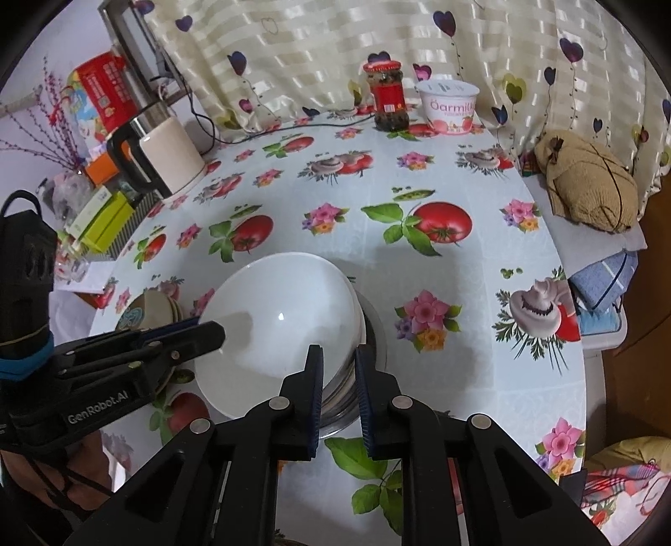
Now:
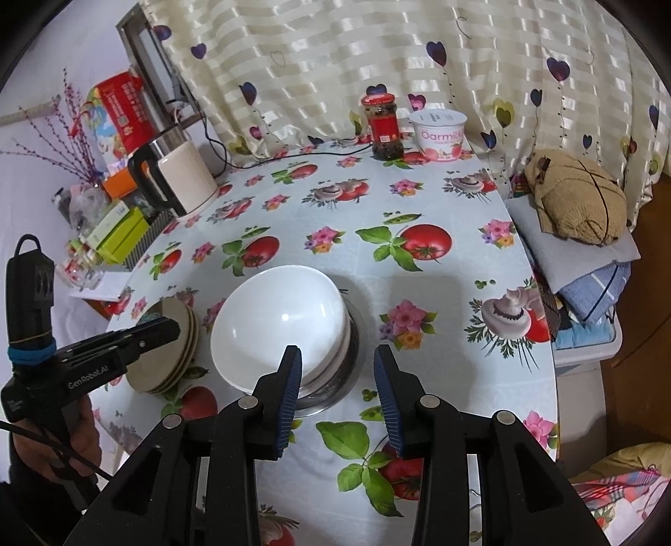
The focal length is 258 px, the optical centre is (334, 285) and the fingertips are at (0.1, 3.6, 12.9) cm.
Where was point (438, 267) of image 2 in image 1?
[459, 252]
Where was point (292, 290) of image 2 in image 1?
[294, 282]
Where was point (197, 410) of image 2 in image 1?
[187, 420]
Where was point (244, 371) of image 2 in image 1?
[230, 376]
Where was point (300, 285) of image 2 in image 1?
[303, 275]
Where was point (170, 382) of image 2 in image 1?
[158, 387]
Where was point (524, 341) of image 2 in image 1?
[554, 340]
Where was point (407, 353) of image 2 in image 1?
[428, 354]
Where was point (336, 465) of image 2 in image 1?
[349, 484]
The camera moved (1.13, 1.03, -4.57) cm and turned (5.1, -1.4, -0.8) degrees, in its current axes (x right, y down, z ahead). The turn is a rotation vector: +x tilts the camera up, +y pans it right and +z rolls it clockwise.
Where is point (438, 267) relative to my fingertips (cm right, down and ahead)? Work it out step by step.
In image 1: (459, 252)
Lens distortion: too large to triangulate
Depth by eye ~ 28.2 cm
Right of the camera ~ 12.0 cm
Down from the camera ~ -2.1 cm
From the fingertips = (right, down, depth) - fingertips = (12.0, -2.1, 28.2) - (0.1, 3.6, 12.9) = (11.9, -5.7, 15.3) cm
Would closing now pinch that exact spot? no
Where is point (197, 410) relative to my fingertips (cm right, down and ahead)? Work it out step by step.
In image 1: (187, 420)
Lens distortion: too large to triangulate
Depth by eye ~ 24.7 cm
Right of the camera ~ -16.2 cm
Down from the camera ~ 14.7 cm
From the fingertips = (right, down, depth) - fingertips = (-16.2, 14.7, 24.7) - (0.1, 3.6, 12.9) = (-16.3, 11.1, 11.8) cm
Would closing now pinch that exact spot? no
